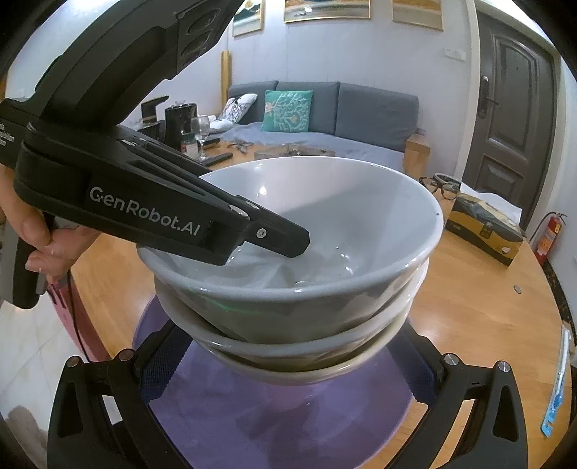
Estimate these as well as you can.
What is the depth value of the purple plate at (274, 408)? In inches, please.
4.9
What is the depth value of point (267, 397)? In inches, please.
5.2
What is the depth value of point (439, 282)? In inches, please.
9.1
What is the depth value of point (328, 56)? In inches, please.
50.3
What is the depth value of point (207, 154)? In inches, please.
26.1
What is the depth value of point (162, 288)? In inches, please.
2.8
